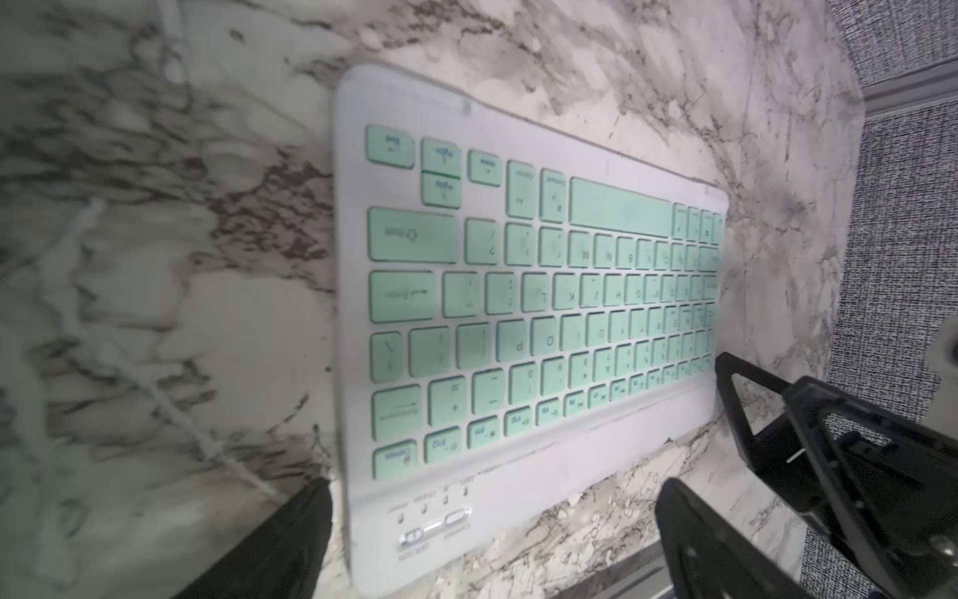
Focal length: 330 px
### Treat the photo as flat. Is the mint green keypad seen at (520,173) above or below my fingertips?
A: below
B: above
B

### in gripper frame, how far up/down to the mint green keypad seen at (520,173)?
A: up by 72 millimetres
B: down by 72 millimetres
A

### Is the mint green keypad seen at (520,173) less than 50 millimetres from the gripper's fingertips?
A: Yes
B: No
B

